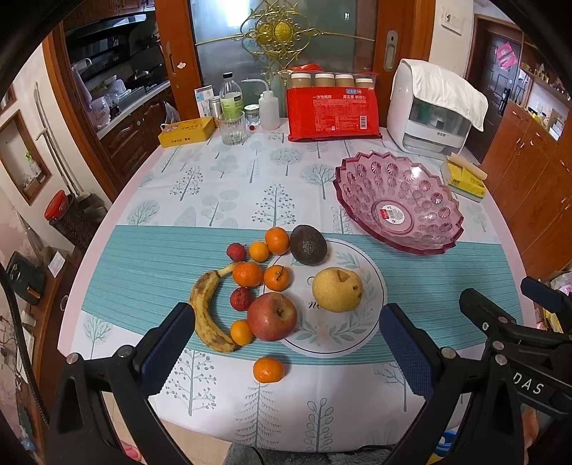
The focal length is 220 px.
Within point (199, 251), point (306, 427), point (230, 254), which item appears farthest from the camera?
point (199, 251)

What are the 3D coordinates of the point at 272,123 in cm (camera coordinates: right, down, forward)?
(-3.8, -37.5, 62.2)

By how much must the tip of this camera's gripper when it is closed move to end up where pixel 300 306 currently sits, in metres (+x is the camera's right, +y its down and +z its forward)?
(0.024, 0.062, 0.191)

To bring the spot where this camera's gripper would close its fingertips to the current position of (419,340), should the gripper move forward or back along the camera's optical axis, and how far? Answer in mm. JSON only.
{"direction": "back", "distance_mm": 57}

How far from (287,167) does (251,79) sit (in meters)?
0.312

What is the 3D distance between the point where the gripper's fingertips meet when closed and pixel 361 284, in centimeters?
19.0

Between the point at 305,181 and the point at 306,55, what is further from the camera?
the point at 306,55

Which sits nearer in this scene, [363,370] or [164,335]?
[164,335]

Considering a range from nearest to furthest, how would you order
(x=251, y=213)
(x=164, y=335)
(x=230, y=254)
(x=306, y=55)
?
(x=164, y=335)
(x=230, y=254)
(x=251, y=213)
(x=306, y=55)

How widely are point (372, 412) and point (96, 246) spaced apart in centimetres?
65.9

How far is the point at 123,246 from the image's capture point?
0.394 m

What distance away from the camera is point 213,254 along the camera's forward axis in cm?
37.9

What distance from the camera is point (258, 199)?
0.452m

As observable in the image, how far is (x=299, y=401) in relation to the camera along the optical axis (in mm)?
240

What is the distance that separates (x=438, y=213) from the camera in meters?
0.378

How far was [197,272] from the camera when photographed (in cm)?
35.8

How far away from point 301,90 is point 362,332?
1.865ft

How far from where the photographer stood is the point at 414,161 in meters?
0.539

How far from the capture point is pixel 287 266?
362mm

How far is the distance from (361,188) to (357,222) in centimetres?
14.3

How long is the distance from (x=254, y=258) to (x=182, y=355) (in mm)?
195

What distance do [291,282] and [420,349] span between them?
28.1 cm

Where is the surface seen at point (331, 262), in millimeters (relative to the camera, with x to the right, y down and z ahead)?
(79, 34, 362)

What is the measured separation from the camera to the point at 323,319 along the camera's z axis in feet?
1.011

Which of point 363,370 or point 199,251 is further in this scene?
point 199,251

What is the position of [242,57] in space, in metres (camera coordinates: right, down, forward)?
(-0.141, -0.627, 0.539)

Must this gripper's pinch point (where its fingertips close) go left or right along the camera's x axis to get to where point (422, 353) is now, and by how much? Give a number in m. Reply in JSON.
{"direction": "right", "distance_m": 0.054}
